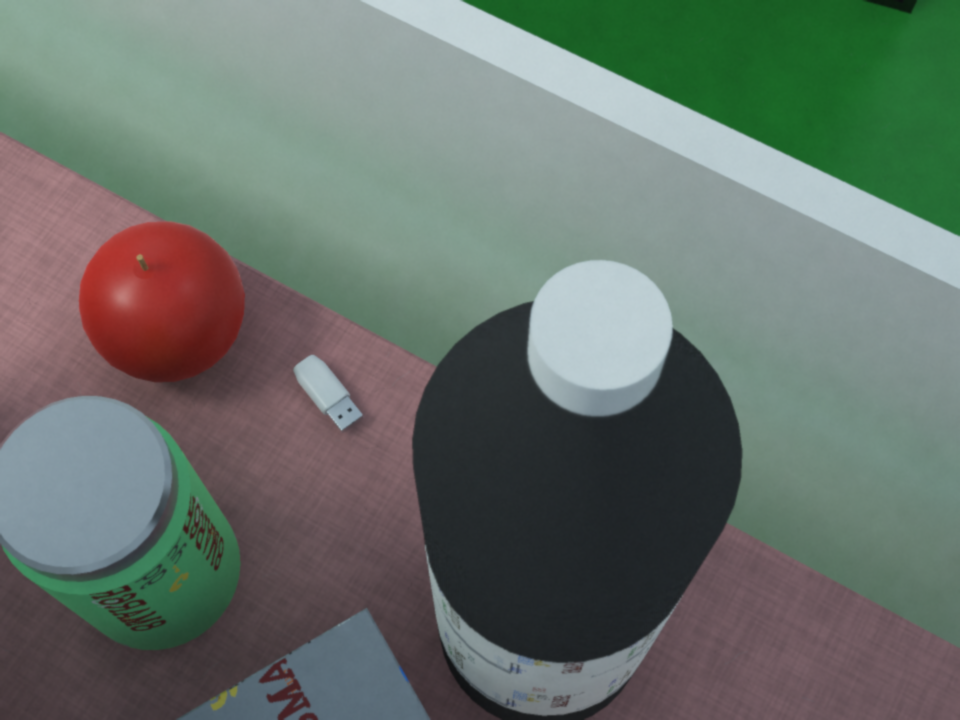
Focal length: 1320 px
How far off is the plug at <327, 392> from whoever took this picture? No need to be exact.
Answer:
About 60 centimetres.
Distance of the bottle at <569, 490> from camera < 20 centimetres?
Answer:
No.
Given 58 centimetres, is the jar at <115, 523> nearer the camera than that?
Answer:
Yes.
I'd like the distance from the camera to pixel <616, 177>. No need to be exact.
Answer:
About 54 centimetres.
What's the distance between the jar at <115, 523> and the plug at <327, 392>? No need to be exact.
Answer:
About 16 centimetres.
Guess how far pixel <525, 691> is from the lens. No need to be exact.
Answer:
About 46 centimetres.
